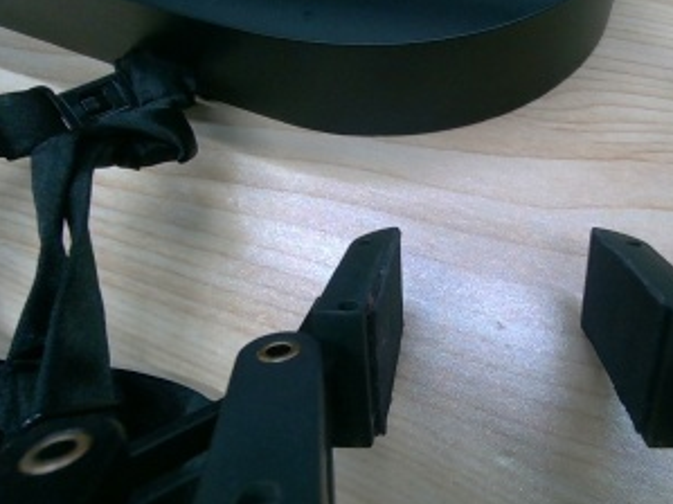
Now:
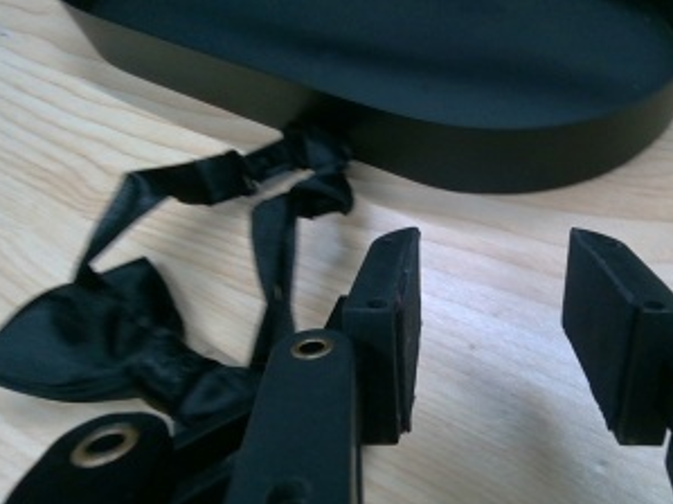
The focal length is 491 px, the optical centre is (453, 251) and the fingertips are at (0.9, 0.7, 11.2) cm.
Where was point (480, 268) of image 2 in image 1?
[364, 224]
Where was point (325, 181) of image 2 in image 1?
[153, 119]
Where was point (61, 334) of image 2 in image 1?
out of view
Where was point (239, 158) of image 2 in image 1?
[55, 98]
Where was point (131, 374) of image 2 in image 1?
out of view
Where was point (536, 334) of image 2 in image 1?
[433, 300]
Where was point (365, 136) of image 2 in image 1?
[220, 65]
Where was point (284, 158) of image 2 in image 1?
[121, 99]
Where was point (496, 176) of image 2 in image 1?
[390, 113]
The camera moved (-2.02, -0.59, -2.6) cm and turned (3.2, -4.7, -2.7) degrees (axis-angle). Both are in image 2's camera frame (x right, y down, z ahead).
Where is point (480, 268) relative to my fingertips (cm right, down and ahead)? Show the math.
Same point in image 1: (364, 224)
Lens distortion: small
Without the rotation = (364, 224) rotated by (-3.2, 4.7, 2.7) degrees = (406, 248)
Shift in x = 406 - 480 = -74 px
Pixels from centre = 406 - 453 = -47 px
Depth = (focal length * move right - pixels from centre * move ahead) / shift = (491 * (-2.02) - (-47) * (-2.6)) / (-74) = (-991.82 - 122.2) / (-74) = -1114.02 / (-74) = 15.1 cm
Right of the camera = (x - centre x) * depth / focal length = (480 - 453) * 15.1 / 491 = 0.8 cm
Down from the camera = (y - centre y) * depth / focal length = (268 - 251) * 15.1 / 491 = 0.5 cm
Offset = (right, down, depth) - fingertips = (0.8, 0.5, 15.1) - (0.9, 0.7, 11.2) = (-0.1, -0.2, 3.9) cm
Between the fingers? no
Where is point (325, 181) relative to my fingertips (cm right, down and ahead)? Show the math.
Same point in image 1: (153, 119)
Lens distortion: small
Without the rotation = (153, 119) rotated by (-3.2, 4.7, 2.7) degrees = (215, 141)
Shift in x = 215 - 325 = -110 px
Pixels from centre = 215 - 453 = -238 px
Depth = (focal length * move right - pixels from centre * move ahead) / shift = (491 * (-2.02) - (-238) * (-2.6)) / (-110) = (-991.82 - 618.8) / (-110) = -1610.62 / (-110) = 14.6 cm
Right of the camera = (x - centre x) * depth / focal length = (325 - 453) * 14.6 / 491 = -3.8 cm
Down from the camera = (y - centre y) * depth / focal length = (181 - 251) * 14.6 / 491 = -2.1 cm
Offset = (right, down, depth) - fingertips = (-3.8, -2.1, 14.6) - (0.9, 0.7, 11.2) = (-4.7, -2.8, 3.4) cm
Between the fingers? no
